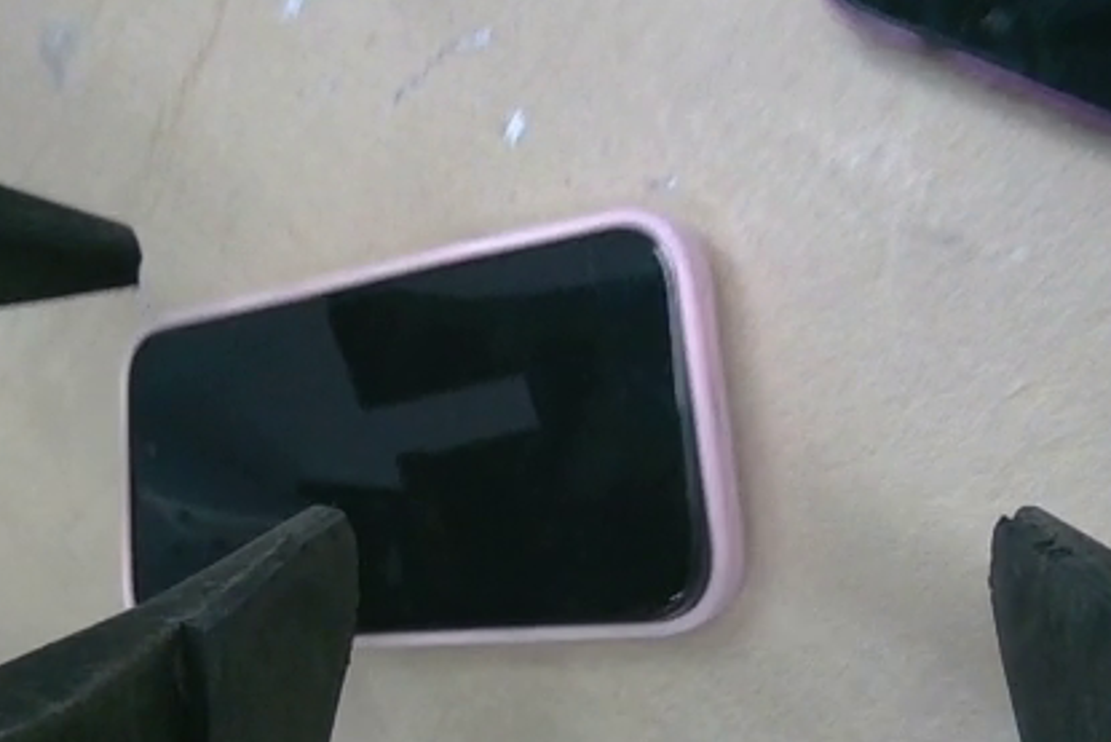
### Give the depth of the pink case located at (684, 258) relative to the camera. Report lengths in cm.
20.3 centimeters.

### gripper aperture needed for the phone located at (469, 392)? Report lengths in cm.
7.5 centimeters.

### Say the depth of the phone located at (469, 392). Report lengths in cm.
22.1 centimeters.

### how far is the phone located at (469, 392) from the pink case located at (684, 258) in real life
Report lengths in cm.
5.0 centimeters.

